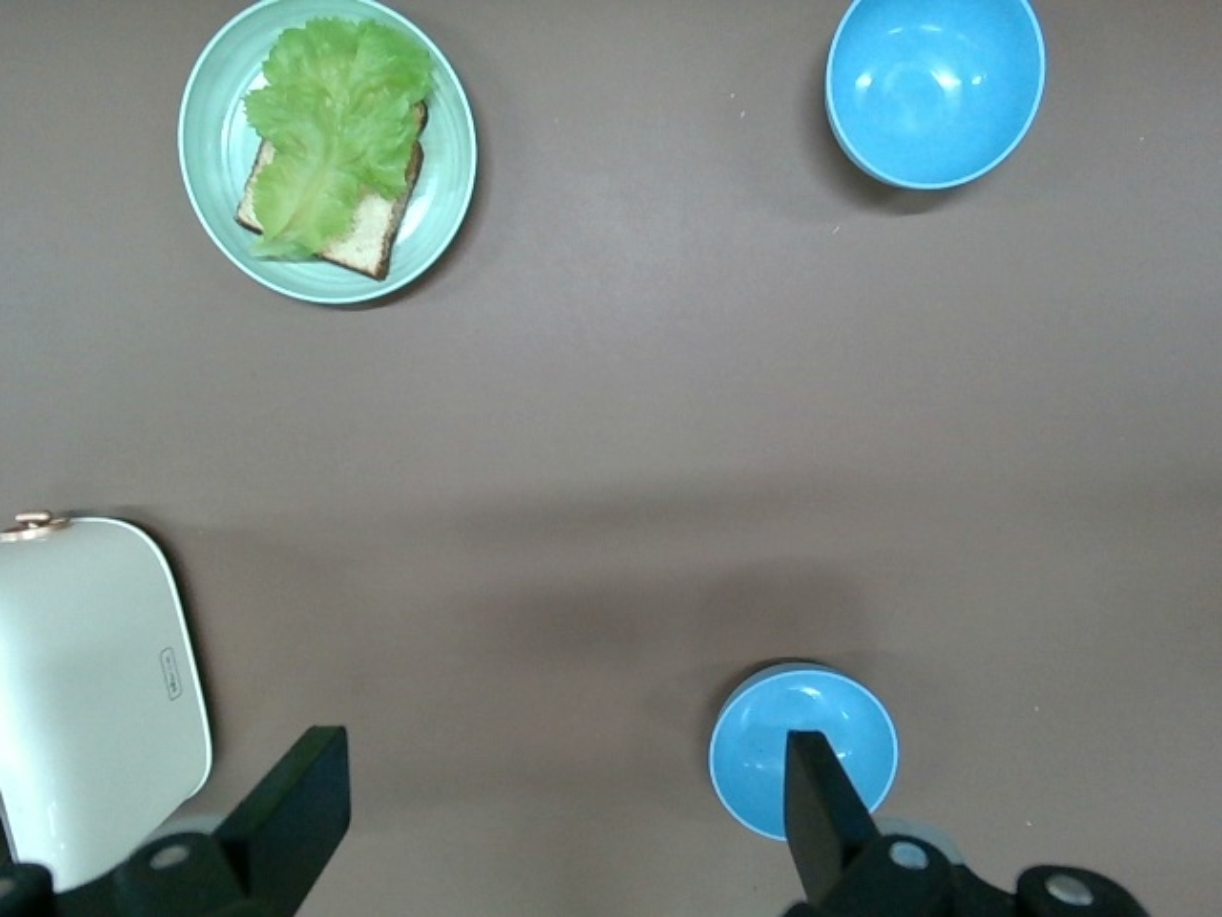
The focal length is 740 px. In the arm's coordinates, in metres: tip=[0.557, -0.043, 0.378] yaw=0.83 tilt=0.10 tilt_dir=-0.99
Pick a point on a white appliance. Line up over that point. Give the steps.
White appliance: at (104, 717)
Going straight down, the gripper lands at: (615, 456)
Error right in the image ≈ -0.320 m
Error up in the image ≈ -0.141 m
Image right, in the arm's axes = (cos(yaw), sin(yaw)) = (cos(0.83), sin(0.83)) = (0.675, 0.738)
Image up, in the arm's axes = (-sin(yaw), cos(yaw)) = (-0.738, 0.675)
Move = error right * image right + error up * image up = -0.320 * (0.675, 0.738) + (-0.141) * (-0.738, 0.675) = (-0.112, -0.331) m
Target = tip + move = (0.557, -0.043) + (-0.112, -0.331) = (0.445, -0.374) m
Length of the move = sqrt((-0.112)^2 + (-0.331)^2) = 0.349 m
Lined up already (within 0.02 m)? 0.349 >= 0.02, so no
